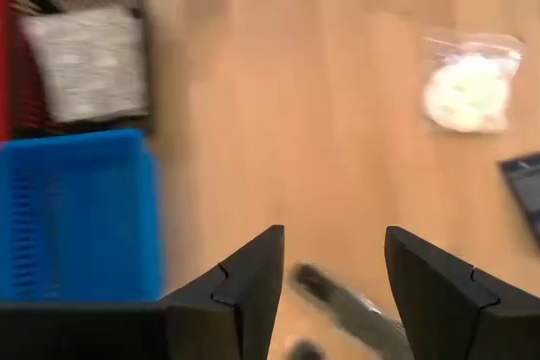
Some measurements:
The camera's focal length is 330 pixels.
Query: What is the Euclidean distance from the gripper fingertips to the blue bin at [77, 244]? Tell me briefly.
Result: About 28.8cm straight-line.
